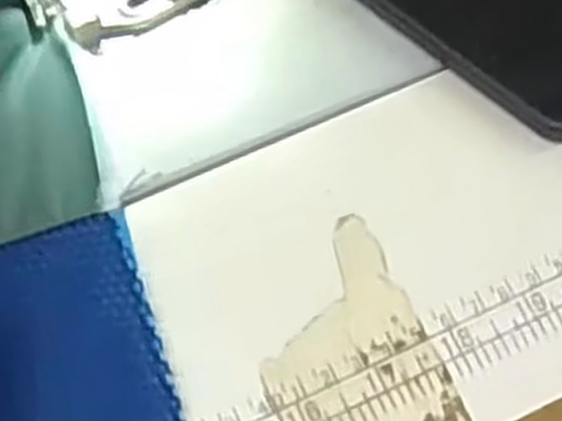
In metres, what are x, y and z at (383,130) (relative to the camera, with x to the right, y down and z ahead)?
(0.035, -0.027, 0.327)

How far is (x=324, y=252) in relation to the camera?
31.3 cm

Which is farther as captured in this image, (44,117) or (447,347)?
(44,117)

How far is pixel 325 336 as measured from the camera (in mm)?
300

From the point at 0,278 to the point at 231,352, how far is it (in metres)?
0.076

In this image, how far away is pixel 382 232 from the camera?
31.3 cm

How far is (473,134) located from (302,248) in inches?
2.73

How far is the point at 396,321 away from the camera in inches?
11.79

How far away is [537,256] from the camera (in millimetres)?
303

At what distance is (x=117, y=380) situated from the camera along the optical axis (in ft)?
0.972

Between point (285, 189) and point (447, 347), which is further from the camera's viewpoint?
point (285, 189)

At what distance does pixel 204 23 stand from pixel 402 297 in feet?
0.418

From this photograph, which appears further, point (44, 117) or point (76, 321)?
point (44, 117)

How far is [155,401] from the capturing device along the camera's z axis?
0.292 m

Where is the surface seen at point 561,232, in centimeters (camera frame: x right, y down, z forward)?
(9.1, 0.7, 30.6)

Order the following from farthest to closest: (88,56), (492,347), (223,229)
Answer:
(88,56), (223,229), (492,347)

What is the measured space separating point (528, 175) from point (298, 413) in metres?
0.109

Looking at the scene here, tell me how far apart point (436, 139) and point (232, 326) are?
0.092 metres

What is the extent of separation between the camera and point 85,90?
345 mm

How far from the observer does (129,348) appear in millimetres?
300

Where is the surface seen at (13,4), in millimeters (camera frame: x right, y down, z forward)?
(-94, -73, 366)

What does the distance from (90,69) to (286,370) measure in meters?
0.130

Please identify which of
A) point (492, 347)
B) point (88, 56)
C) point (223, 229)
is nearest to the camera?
point (492, 347)
